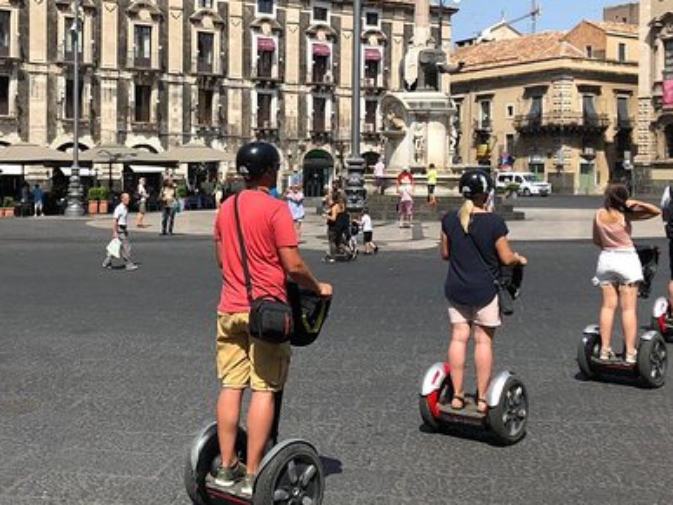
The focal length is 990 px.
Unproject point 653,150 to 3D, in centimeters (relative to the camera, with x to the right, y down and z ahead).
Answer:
(1858, -603, 6022)

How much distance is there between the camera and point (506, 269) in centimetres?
623

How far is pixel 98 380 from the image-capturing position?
7736mm

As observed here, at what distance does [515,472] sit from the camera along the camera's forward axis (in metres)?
5.54

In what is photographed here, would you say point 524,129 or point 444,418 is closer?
point 444,418

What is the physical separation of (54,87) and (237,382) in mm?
47228

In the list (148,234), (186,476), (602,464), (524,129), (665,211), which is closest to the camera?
(186,476)

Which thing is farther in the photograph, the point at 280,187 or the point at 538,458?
the point at 280,187

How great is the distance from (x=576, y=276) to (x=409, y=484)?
11.5 meters

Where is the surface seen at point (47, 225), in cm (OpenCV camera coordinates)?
(-948, -88, 3188)

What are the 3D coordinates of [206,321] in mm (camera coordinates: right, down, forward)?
(-1469, 774, 11106)

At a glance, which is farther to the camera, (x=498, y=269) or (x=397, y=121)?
(x=397, y=121)

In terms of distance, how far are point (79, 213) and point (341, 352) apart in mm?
30433

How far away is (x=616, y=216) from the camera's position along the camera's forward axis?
7881mm

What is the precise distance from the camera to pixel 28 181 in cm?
4794

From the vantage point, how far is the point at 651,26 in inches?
2365

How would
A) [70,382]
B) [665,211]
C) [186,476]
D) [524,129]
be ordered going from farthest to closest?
[524,129] → [665,211] → [70,382] → [186,476]

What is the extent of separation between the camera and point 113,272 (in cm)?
1670

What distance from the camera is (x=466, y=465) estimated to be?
5657 millimetres

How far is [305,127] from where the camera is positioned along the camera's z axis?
189ft

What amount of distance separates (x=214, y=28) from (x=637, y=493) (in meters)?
51.0

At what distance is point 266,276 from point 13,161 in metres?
37.7

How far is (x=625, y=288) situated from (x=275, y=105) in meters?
49.6
